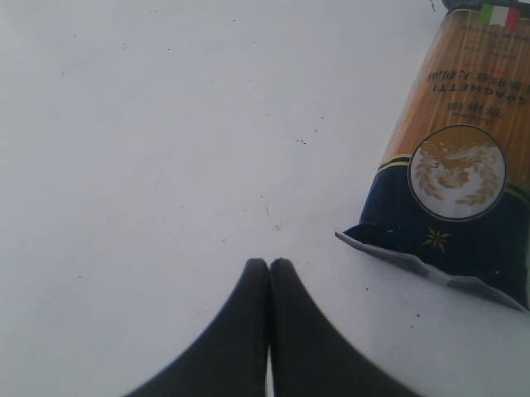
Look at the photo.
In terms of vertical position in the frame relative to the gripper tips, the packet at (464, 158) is further up.
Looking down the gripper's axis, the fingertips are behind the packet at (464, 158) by 5 inches.
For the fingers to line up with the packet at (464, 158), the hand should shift 5 inches right.
